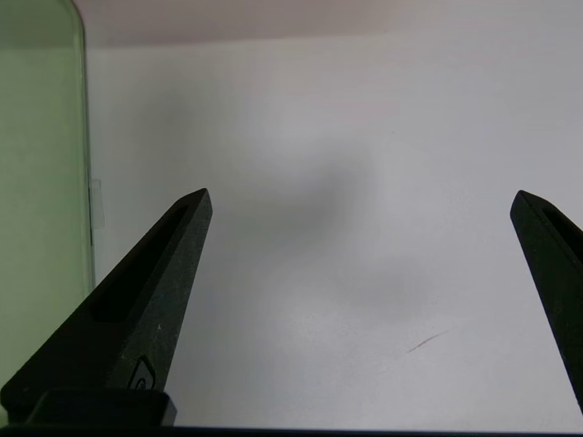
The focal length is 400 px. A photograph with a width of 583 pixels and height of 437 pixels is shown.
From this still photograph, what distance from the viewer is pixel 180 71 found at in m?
0.264

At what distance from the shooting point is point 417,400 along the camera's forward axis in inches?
9.47

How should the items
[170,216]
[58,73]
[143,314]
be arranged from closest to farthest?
1. [143,314]
2. [170,216]
3. [58,73]

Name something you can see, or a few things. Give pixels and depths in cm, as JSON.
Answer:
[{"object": "large green tray", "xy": [7, 213], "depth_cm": 25.4}]

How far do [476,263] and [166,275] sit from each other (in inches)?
8.67

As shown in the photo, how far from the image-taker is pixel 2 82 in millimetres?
262

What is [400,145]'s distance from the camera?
25.8 cm

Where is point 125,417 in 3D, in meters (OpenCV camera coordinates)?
(-0.023, 0.028, 0.057)

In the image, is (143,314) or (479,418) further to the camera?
(479,418)

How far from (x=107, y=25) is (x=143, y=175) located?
103 mm

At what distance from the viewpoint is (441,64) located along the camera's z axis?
0.864ft

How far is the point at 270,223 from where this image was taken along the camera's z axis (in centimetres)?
25.3

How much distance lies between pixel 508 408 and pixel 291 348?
145mm

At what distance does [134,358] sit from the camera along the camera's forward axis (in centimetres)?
7.3

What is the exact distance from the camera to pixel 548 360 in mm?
241

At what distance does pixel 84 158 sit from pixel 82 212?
3.3 centimetres

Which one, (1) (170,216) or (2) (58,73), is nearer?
(1) (170,216)

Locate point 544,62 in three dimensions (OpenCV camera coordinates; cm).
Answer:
(17.9, -11.0, 26.3)
